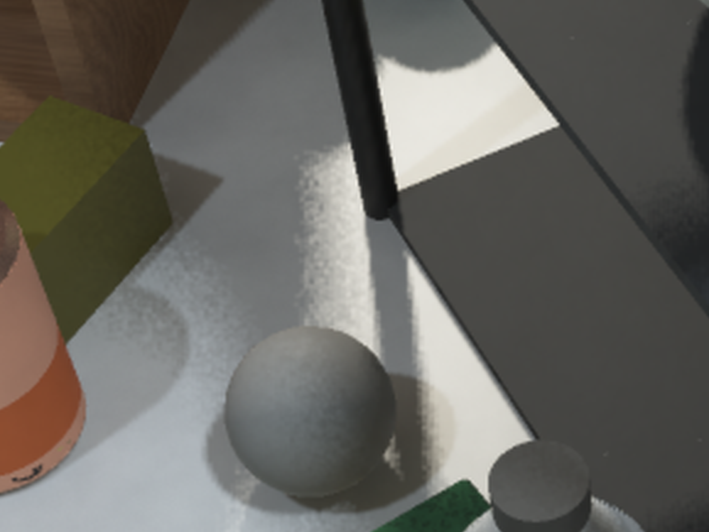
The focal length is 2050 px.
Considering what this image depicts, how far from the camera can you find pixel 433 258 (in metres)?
0.890

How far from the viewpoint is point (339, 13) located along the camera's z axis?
83.3 cm

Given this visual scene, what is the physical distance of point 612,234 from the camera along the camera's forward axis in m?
0.885

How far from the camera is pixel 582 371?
0.835 m

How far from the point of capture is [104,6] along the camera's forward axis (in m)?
0.946

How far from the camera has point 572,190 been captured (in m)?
0.907
